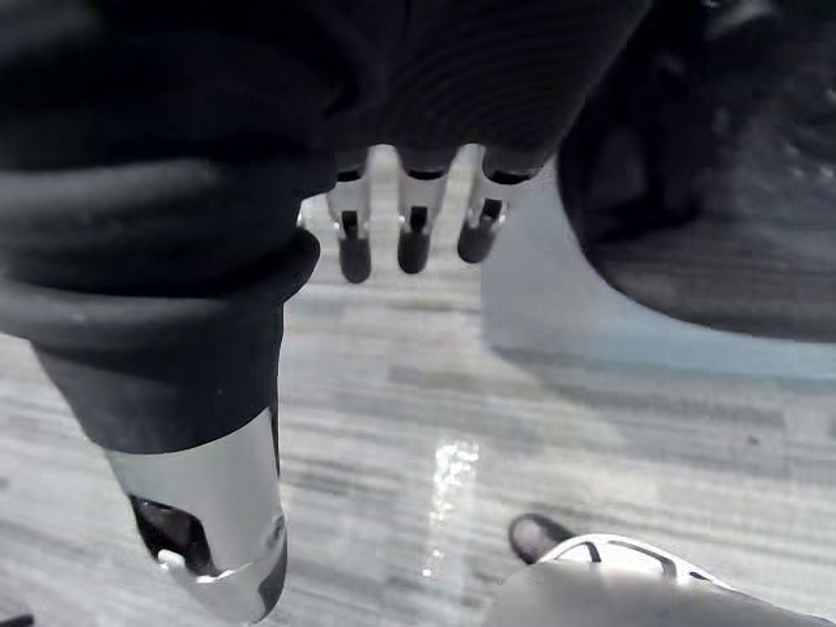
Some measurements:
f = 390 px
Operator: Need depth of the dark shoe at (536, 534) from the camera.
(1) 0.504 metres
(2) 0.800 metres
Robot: (1) 0.504 metres
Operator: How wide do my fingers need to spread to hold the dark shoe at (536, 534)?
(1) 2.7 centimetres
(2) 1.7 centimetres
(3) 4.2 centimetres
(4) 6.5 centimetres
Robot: (4) 6.5 centimetres
